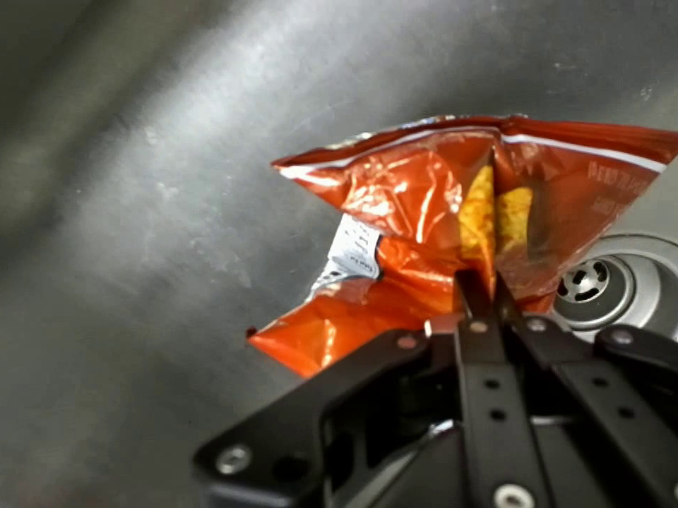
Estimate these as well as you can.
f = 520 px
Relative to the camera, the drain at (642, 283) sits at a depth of 29.2 cm.
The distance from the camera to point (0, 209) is 23.6 cm.
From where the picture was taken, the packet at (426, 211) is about 15.3 cm away.
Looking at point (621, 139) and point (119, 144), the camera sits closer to point (621, 139).
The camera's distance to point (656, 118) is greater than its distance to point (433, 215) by 7.2 cm.
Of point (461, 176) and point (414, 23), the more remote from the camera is point (414, 23).
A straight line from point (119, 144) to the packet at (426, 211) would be 15.8 cm long.
